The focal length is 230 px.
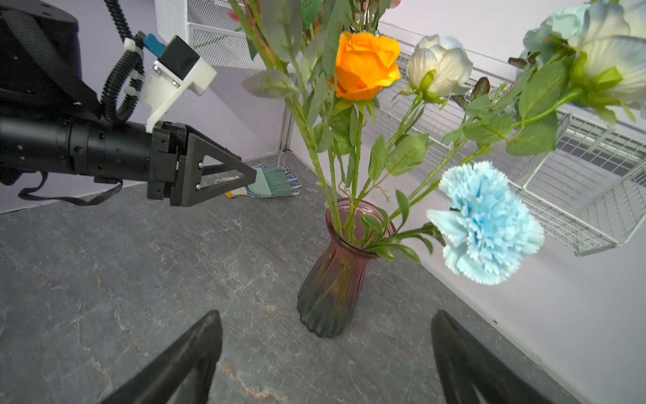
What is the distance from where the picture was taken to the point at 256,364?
0.339 metres

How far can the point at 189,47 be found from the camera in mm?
200

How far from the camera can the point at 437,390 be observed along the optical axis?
37.5cm

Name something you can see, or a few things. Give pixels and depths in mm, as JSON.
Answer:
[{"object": "frilled pale-blue carnation", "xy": [486, 224], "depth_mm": 140}]

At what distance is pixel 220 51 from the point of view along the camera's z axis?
0.443m

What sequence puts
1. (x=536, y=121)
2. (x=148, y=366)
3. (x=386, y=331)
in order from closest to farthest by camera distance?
(x=148, y=366)
(x=536, y=121)
(x=386, y=331)

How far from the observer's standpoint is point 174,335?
34.0 centimetres

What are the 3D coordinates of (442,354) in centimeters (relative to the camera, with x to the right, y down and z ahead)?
(4.6, 5.6, 8.7)

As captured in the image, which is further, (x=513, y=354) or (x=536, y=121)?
(x=513, y=354)

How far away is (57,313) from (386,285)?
556 millimetres

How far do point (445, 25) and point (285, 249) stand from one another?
21.61 inches

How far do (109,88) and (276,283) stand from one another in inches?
14.43

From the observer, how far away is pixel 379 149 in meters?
0.295

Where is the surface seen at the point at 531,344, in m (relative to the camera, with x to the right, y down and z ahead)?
(0.423, 0.278, 0.458)

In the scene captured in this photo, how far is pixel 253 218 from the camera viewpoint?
55.6 centimetres

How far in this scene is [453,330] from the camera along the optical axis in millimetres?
81

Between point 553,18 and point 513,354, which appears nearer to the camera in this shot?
point 553,18

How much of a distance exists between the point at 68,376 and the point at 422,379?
1.643 feet
